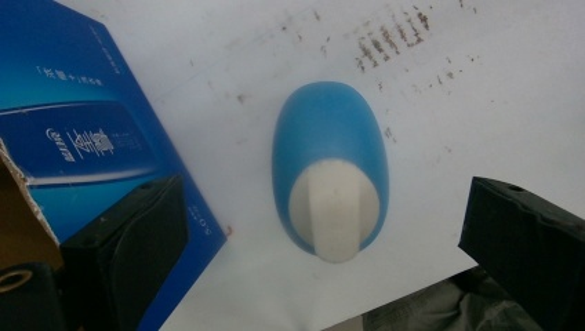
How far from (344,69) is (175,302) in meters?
0.23

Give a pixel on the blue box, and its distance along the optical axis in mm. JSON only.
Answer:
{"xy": [83, 138], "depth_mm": 192}

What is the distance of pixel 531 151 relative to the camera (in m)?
0.28

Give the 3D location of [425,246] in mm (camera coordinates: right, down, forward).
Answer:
(134, 81, 302)

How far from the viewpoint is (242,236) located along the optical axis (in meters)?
0.32

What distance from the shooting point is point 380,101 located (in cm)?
28.1

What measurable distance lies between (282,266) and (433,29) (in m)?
0.27

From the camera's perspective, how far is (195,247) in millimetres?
254

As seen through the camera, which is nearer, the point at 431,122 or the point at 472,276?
the point at 431,122

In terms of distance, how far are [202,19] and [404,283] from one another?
0.33 m

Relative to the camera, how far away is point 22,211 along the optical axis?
230 millimetres

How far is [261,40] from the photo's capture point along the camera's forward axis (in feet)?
0.92

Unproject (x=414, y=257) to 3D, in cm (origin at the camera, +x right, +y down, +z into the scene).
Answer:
(12.4, 9.3, 30.5)

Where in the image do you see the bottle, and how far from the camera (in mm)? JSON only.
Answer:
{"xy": [331, 168], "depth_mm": 107}

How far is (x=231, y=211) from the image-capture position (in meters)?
0.31

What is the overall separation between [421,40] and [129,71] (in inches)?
10.87

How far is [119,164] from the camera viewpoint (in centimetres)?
21.2

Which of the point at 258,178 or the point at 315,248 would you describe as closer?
the point at 315,248

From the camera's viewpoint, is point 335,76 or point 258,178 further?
point 258,178
